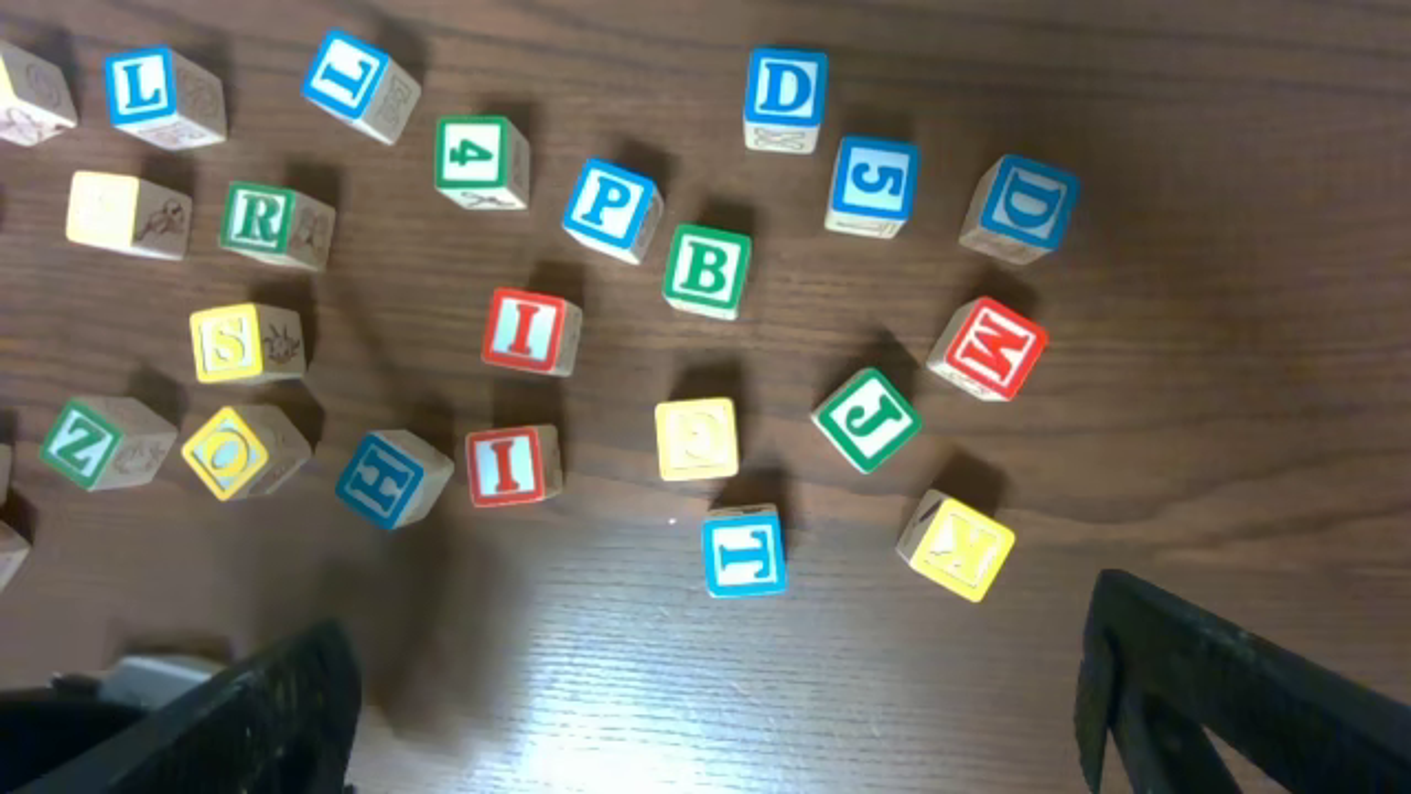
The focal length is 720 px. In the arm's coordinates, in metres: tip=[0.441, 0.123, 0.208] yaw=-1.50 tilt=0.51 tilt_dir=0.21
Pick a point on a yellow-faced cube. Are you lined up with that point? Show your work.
Yellow-faced cube: pixel (697, 453)
Where the gripper would land: (736, 518)
Offset right in the image ≈ -0.015 m
Offset up in the image ≈ 0.025 m
Image right, in the arm's axes = (cos(yaw), sin(yaw)) = (cos(-1.50), sin(-1.50)) = (0.071, -0.997)
Image up, in the arm's axes = (-sin(yaw), cos(yaw)) = (0.997, 0.071)
Move = offset right × image right + offset up × image up = -0.015 × (0.071, -0.997) + 0.025 × (0.997, 0.071) = (0.024, 0.017) m
New position = tip + move = (0.441, 0.123) + (0.024, 0.017) = (0.465, 0.140) m
Length of the move = √(0.024² + 0.017²) = 0.029 m
Lined up (within 0.02 m)? 0.029 ≥ 0.02, so no
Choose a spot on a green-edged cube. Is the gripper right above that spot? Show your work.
Green-edged cube: pixel (865, 417)
Where the gripper would land: (736, 518)
Offset right in the image ≈ 0.049 m
Offset up in the image ≈ 0.039 m
Image right, in the arm's axes = (cos(yaw), sin(yaw)) = (cos(-1.50), sin(-1.50)) = (0.071, -0.997)
Image up, in the arm's axes = (-sin(yaw), cos(yaw)) = (0.997, 0.071)
Move = offset right × image right + offset up × image up = 0.049 × (0.071, -0.997) + 0.039 × (0.997, 0.071) = (0.042, -0.046) m
New position = tip + move = (0.441, 0.123) + (0.042, -0.046) = (0.483, 0.077) m
Length of the move = √(0.042² + (-0.046)²) = 0.062 m
Lined up (within 0.02 m)? 0.062 ≥ 0.02, so no
